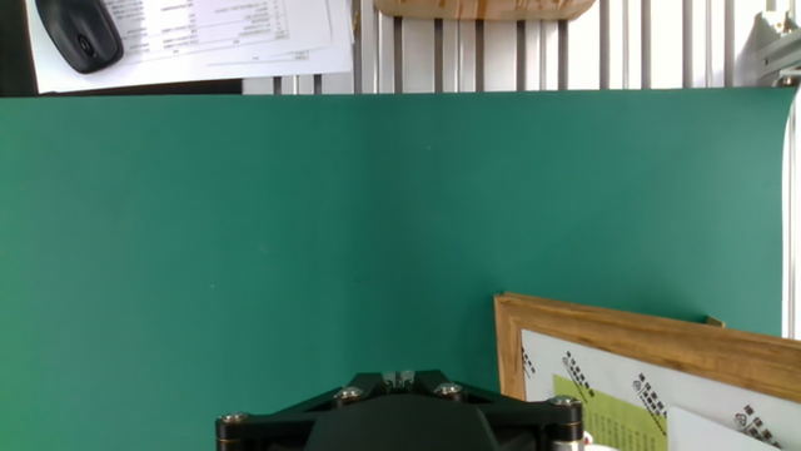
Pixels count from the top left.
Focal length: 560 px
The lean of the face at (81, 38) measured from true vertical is 65°.
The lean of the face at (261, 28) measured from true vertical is 89°.
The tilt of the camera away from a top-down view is 2°.
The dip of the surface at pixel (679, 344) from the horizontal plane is 66°.
